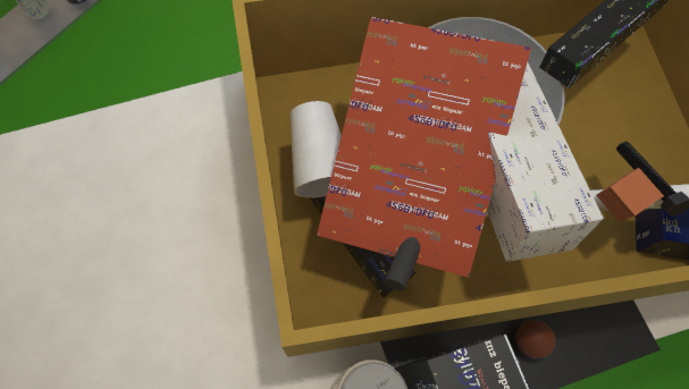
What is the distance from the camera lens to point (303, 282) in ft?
2.32

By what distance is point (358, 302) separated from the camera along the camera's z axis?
705 mm

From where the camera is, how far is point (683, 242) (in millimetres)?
693

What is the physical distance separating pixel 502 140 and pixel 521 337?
9.70 inches

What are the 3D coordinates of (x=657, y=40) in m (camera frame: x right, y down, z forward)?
(0.444, -0.221, 0.840)

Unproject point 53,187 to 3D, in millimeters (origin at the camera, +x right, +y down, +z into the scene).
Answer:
(-392, -9, 729)

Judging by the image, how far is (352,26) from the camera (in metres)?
0.73

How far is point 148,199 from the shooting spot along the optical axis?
733mm

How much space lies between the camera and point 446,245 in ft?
1.94

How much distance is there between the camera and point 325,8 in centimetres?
68.2

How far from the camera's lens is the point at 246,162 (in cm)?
75.8

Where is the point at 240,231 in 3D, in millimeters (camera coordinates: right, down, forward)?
(-137, 49, 727)

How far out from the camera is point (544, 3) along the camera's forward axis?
77.1 cm
